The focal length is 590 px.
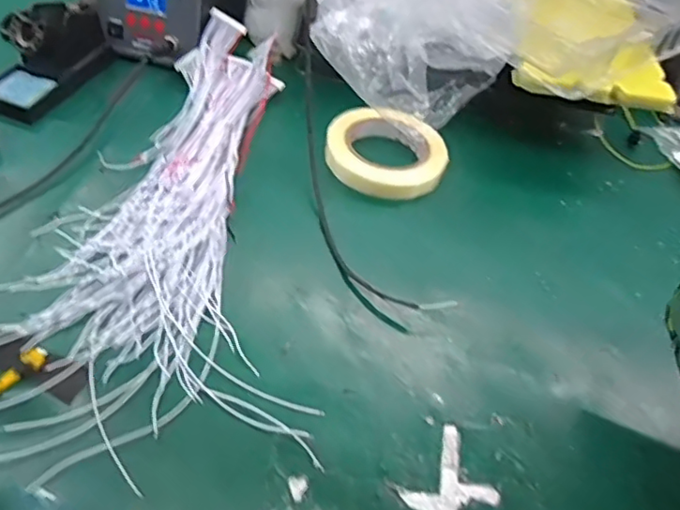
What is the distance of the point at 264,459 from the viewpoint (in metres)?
0.377

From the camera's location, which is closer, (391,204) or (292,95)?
(391,204)

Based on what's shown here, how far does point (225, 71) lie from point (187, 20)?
71mm

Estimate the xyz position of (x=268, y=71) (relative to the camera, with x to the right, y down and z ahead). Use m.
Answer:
(-0.080, -0.202, 0.636)

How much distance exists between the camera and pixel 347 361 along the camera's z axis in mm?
439

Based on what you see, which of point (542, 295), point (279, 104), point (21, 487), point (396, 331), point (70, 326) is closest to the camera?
point (21, 487)

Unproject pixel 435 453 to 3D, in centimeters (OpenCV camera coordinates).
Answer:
(6.1, 13.1, 40.7)

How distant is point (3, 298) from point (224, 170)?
213 millimetres

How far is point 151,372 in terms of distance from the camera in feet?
1.294

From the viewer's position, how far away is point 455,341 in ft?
1.530

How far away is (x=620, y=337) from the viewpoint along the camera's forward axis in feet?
1.698

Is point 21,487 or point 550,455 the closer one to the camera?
point 21,487

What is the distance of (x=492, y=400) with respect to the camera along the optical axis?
1.440 ft

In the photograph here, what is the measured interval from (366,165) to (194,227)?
0.179 m

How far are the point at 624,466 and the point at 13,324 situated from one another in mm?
430

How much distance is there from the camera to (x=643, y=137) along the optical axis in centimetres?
68.5

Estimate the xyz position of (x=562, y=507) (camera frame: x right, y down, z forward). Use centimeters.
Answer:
(13.7, 15.9, 39.9)

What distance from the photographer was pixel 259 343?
0.434 m

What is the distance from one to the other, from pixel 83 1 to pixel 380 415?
2.107 ft

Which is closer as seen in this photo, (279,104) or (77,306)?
(77,306)

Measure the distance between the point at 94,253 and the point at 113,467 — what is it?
0.534 ft

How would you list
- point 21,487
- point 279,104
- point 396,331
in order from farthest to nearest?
point 279,104 > point 396,331 > point 21,487

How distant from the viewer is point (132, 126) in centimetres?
57.3
